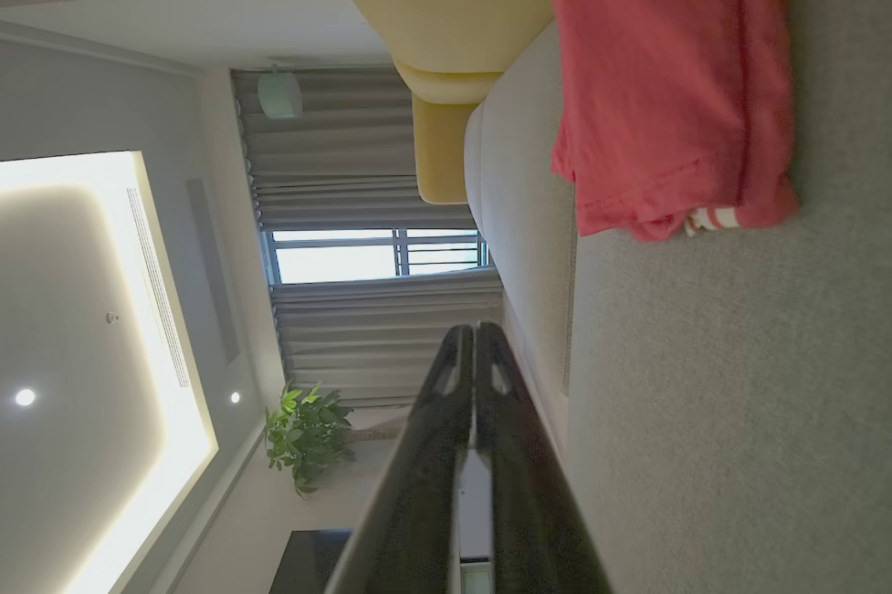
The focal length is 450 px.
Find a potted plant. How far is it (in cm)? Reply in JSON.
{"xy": [305, 431], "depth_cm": 341.6}
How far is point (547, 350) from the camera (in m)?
0.677
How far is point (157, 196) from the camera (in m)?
2.844
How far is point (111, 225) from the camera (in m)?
2.323
